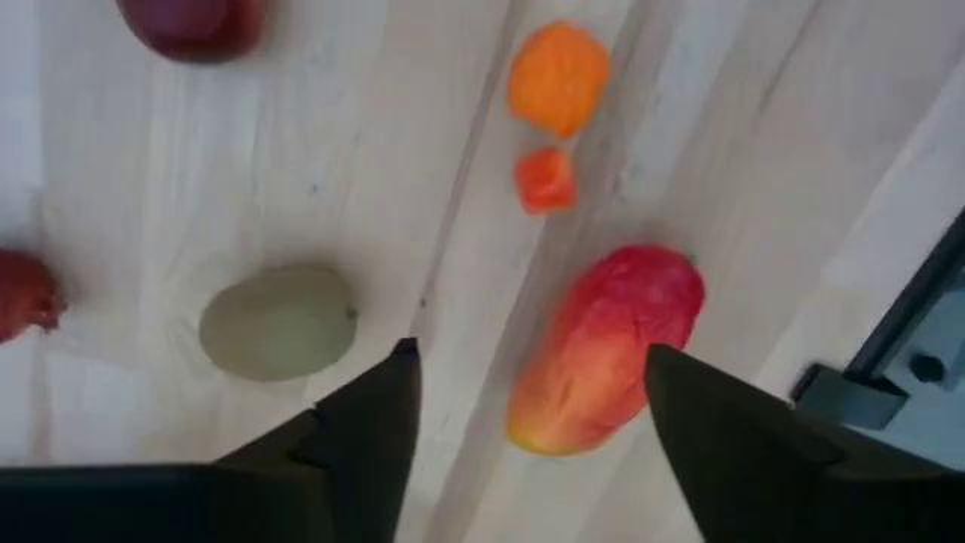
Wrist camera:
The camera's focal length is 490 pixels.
Query: gap between jaw tips and the red-orange-yellow oblong fruit located at (603, 347)?
Result: About 10.4 centimetres.
